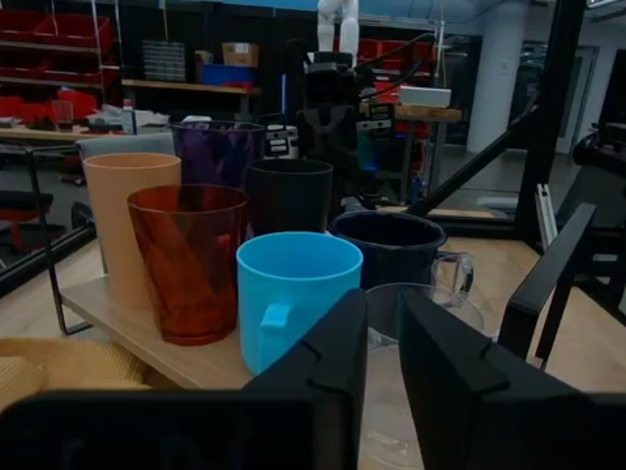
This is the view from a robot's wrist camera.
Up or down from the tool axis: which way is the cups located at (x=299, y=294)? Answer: down
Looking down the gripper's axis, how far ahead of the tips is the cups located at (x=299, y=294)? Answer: 5.2 inches
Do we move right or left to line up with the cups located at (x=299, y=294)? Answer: left
